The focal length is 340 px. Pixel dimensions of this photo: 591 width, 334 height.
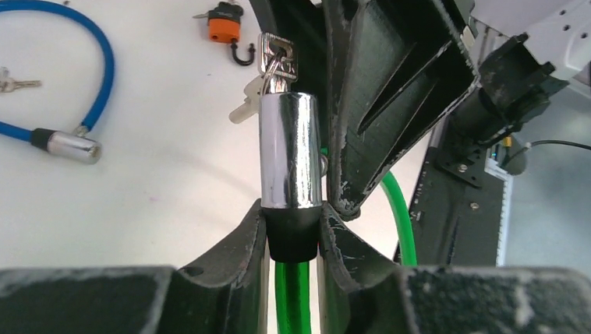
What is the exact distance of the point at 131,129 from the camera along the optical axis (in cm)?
37.8

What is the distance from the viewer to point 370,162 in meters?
0.141

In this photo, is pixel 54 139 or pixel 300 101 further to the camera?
pixel 54 139

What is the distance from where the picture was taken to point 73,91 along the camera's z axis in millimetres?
383

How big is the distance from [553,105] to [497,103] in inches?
11.33

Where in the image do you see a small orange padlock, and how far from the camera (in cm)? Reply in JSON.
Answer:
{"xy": [224, 26], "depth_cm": 46.4}

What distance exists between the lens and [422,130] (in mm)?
144

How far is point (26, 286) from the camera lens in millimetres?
34

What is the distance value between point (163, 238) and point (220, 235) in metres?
0.055

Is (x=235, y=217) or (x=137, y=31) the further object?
(x=137, y=31)

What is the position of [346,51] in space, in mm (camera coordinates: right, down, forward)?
(18, -41, 120)

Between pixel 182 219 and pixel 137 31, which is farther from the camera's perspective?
pixel 137 31

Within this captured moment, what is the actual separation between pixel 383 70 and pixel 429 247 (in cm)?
31.8

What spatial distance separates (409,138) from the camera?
0.145m

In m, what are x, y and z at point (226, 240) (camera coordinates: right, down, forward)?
(-0.020, 0.021, 0.097)

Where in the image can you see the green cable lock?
(290, 149)

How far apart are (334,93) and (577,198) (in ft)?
1.818

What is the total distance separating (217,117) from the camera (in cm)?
41.3

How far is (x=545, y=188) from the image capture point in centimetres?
48.7
